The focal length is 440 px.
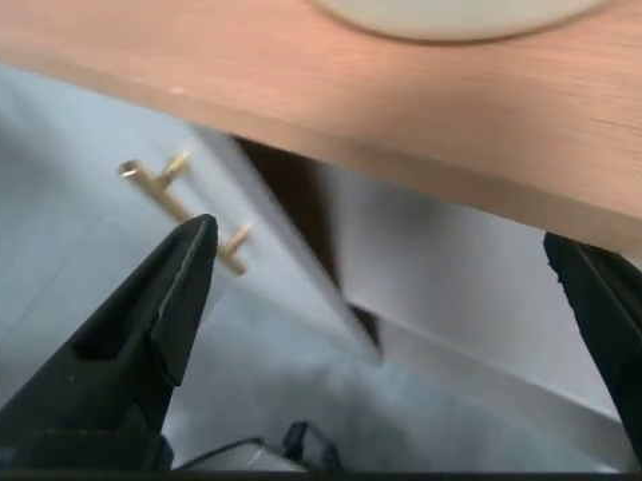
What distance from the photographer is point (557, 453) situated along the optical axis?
2.411 feet

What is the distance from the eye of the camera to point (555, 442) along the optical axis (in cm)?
73.3

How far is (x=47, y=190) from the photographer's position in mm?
802

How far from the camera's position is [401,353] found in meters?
0.886

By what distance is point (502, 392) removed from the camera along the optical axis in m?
0.787
